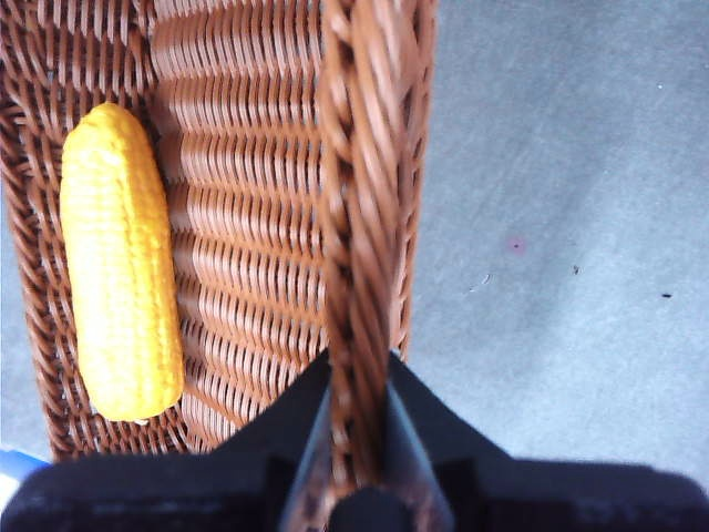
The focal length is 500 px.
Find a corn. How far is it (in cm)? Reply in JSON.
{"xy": [121, 259], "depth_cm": 21.2}
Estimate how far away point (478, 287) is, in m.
0.313
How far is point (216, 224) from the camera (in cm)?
20.9
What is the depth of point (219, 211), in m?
0.206
